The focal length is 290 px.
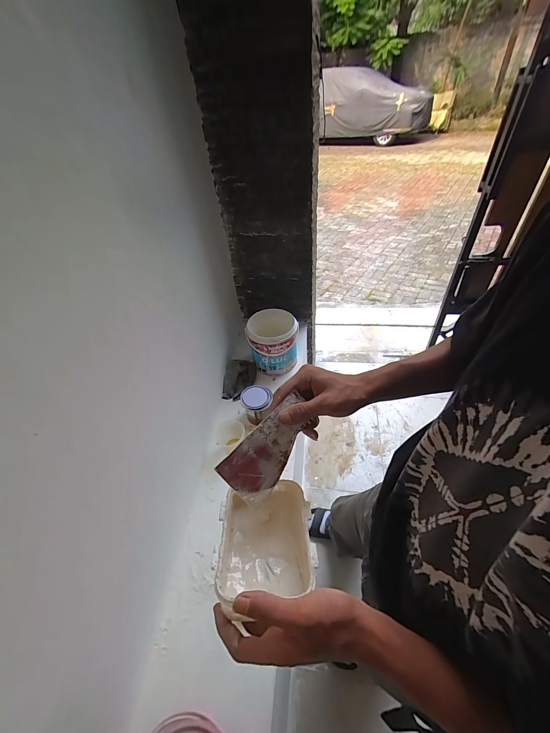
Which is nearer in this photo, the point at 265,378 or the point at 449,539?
the point at 449,539

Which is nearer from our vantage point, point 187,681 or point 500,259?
point 187,681

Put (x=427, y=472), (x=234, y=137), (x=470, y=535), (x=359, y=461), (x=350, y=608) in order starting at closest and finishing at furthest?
1. (x=470, y=535)
2. (x=350, y=608)
3. (x=427, y=472)
4. (x=234, y=137)
5. (x=359, y=461)

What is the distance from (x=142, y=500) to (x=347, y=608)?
709mm

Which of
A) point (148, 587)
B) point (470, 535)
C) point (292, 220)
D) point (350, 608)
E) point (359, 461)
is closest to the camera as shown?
point (470, 535)

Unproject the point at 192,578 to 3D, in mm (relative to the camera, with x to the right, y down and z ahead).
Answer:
(-197, 508, 696)

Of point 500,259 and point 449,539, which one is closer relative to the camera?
point 449,539

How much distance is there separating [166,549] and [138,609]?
4.80 inches

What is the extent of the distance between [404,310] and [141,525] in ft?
8.454

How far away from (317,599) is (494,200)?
1695mm

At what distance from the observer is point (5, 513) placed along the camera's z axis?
698 millimetres

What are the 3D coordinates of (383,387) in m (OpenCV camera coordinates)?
(0.134, 0.025, 0.357)

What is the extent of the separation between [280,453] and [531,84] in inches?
64.24

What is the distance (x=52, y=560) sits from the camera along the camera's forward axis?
0.685 metres

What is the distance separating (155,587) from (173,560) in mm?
61

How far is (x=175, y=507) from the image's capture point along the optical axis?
0.796 metres

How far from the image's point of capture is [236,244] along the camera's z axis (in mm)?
1083

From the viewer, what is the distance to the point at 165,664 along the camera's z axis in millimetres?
596

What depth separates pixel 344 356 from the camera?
2002mm

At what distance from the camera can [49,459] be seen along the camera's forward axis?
0.775 metres

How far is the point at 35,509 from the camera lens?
72.6cm

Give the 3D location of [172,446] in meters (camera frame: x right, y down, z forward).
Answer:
(-0.318, 0.248, 0.899)

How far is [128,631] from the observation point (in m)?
0.635
